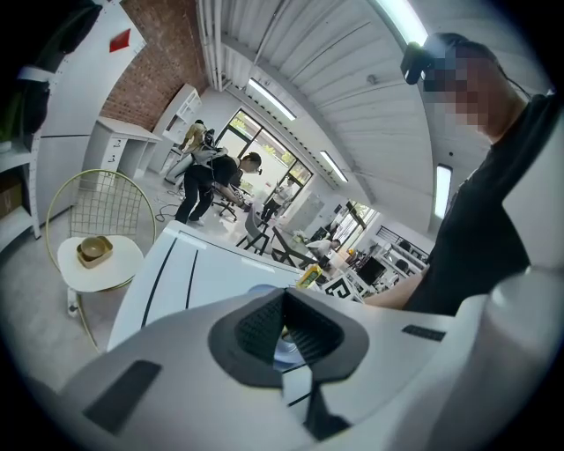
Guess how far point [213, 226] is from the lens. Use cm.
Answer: 210.6 centimetres
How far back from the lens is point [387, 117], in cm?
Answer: 126.2 centimetres
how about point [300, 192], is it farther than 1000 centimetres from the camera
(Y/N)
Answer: N
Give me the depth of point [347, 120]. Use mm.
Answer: 1863 millimetres
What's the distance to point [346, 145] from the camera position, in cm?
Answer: 254.9 centimetres
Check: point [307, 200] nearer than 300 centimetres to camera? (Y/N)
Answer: N
